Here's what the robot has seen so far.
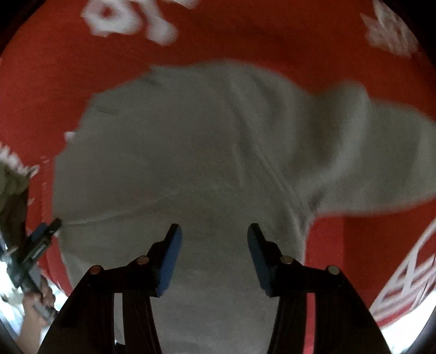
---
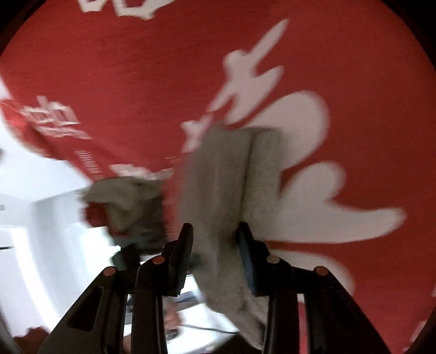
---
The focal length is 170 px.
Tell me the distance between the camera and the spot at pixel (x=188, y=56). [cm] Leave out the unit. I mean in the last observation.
19.5

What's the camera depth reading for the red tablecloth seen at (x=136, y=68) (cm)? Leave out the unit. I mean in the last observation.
20.5

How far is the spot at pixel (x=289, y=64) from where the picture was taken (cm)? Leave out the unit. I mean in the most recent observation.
10.4

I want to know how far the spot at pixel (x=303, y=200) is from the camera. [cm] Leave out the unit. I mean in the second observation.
11.3

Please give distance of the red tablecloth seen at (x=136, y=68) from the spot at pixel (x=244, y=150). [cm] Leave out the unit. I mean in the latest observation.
23.9

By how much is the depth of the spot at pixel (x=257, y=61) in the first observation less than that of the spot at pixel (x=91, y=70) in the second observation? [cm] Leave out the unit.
3.9

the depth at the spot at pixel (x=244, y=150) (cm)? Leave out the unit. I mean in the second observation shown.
12.6

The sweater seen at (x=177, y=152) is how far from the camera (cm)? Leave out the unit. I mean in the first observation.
16.6

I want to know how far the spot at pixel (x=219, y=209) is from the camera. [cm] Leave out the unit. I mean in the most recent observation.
12.6

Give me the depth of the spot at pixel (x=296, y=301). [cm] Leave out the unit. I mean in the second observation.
5.2

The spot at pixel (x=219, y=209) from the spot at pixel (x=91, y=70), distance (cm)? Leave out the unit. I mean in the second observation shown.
32.7

